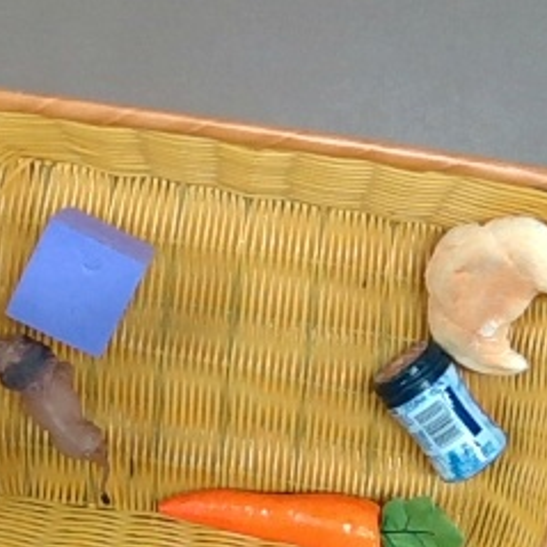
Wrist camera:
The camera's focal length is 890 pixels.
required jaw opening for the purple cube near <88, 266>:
5.9 centimeters
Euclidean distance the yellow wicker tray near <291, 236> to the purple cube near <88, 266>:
13.0 centimeters
